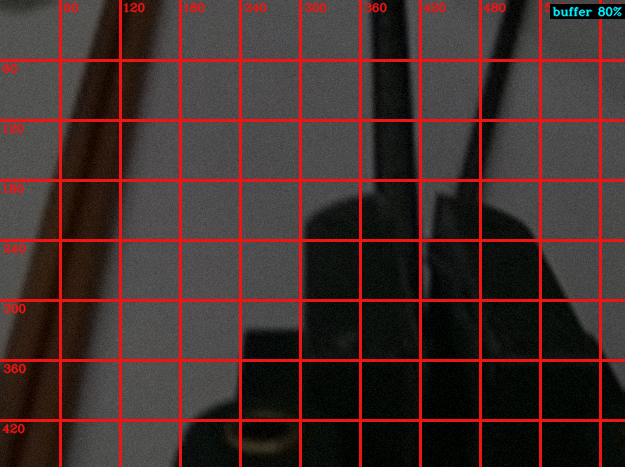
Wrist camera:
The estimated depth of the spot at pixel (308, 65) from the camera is 9 inches.
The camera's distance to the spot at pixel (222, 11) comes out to 9 inches.
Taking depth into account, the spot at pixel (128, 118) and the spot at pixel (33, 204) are 1 inch apart.
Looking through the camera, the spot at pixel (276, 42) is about 9 inches away.
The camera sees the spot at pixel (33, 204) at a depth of 8 inches.
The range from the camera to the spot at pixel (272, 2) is 9 inches.
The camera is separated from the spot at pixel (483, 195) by 8 inches.
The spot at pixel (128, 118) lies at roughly 9 inches from the camera.
